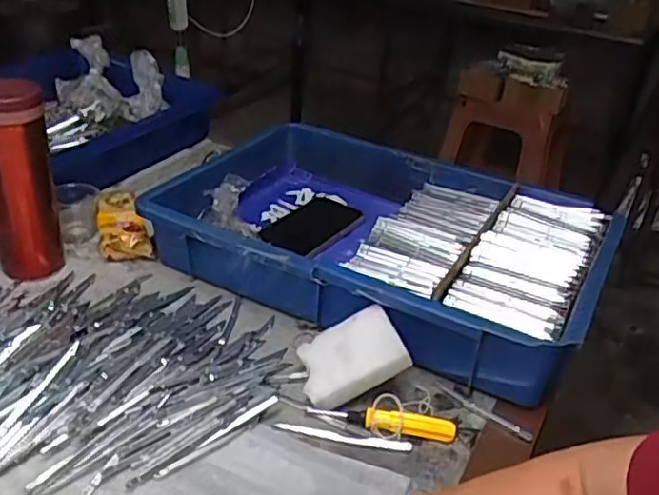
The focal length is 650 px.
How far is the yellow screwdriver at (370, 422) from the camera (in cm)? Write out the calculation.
Edge pixels: (307, 407), (457, 433)
True span parallel to the image plane ≈ 11.9 cm
Apparent span = √((457 − 307)² + (433 − 407)²) = 152 px
Depth = focal length × true span / apparent span = 650 × 11.9 / 152 = 50.9 cm
